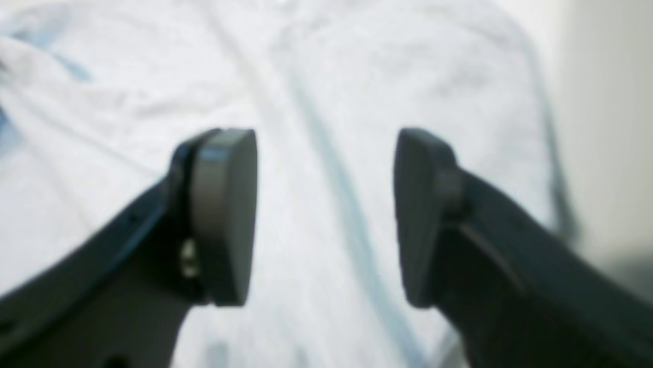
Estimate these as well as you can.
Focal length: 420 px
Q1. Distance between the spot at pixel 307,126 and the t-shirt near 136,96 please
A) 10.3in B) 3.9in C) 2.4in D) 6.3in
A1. D) 6.3in

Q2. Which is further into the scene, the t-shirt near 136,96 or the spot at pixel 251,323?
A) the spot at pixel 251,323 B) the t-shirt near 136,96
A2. B) the t-shirt near 136,96

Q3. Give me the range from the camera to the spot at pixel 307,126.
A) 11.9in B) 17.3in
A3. A) 11.9in

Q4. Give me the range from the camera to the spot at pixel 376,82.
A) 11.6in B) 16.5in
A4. A) 11.6in

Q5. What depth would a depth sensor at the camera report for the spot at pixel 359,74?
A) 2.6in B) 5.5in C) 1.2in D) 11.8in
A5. D) 11.8in

